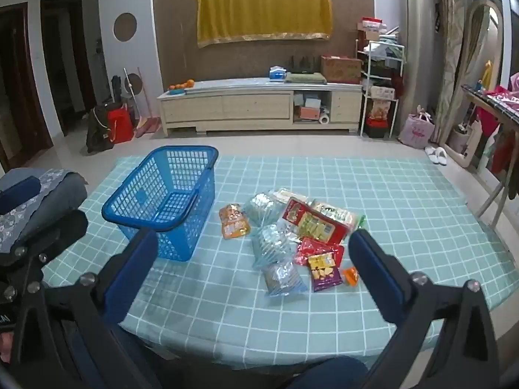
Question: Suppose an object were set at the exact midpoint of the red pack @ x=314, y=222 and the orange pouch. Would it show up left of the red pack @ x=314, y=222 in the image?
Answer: yes

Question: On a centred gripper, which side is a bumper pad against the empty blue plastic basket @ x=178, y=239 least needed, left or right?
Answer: right

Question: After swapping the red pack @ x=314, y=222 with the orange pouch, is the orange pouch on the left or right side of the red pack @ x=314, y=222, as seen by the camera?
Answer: right

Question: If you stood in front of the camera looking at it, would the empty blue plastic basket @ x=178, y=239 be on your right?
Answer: yes

